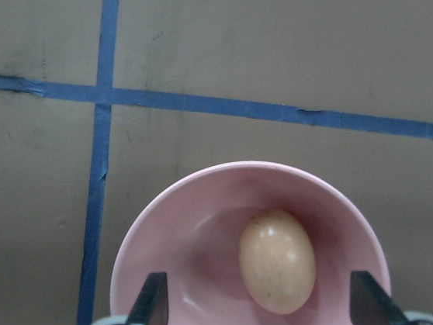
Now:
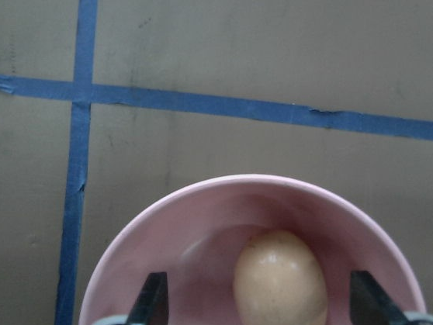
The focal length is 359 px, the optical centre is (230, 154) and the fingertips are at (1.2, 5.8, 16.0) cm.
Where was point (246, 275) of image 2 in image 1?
[249, 246]
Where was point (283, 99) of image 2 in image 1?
[275, 101]
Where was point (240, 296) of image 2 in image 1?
[244, 263]
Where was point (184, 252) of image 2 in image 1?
[193, 229]
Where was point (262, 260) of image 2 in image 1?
[263, 233]
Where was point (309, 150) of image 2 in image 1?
[297, 144]
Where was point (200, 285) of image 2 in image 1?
[207, 257]
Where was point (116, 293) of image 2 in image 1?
[137, 267]
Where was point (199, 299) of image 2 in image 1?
[207, 269]
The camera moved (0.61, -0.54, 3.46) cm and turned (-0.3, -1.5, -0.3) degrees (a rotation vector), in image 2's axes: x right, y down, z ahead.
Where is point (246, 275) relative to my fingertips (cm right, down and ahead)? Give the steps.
Match in image 1: (249, 246)
Lens distortion: small
With the camera's turn undone = (249, 246) rotated by (0.3, 1.5, 0.3) degrees = (258, 244)
Shift in y = 244 − 275 = -31 px
Pixels from centre = 244 − 154 = 90 px
Depth = (focal length × move down − pixels from centre × move ahead) ÷ shift = (359 × (-0.54) − 90 × 3.46) ÷ (-31) = (-193.86 − 311.4) ÷ (-31) = -505.26 ÷ (-31) = 16.3 cm
Right of the camera = (x − centre x) × depth ÷ focal length = (246 − 230) × 16.3 ÷ 359 = 0.7 cm
Down from the camera = (y − centre y) × depth ÷ focal length = (275 − 154) × 16.3 ÷ 359 = 5.5 cm
Offset = (right, down, depth) − fingertips = (0.7, 5.5, 16.3) − (1.2, 5.8, 16.0) = (-0.5, -0.3, 0.3) cm
Between the fingers? yes
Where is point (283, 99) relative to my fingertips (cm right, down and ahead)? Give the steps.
Match in image 1: (275, 101)
Lens distortion: small
With the camera's turn undone = (275, 101) rotated by (0.3, 1.5, 0.3) degrees = (285, 99)
Shift in x = 285 − 283 = 2 px, too small to triangulate
Estimated depth ≈ 18.7 cm
Right of the camera = (x − centre x) × depth ÷ focal length = (283 − 230) × 18.7 ÷ 359 = 2.8 cm
Down from the camera = (y − centre y) × depth ÷ focal length = (99 − 154) × 18.7 ÷ 359 = -2.9 cm
Offset = (right, down, depth) − fingertips = (2.8, -2.9, 18.7) − (1.2, 5.8, 16.0) = (1.6, -8.7, 2.7) cm
Between the fingers? no
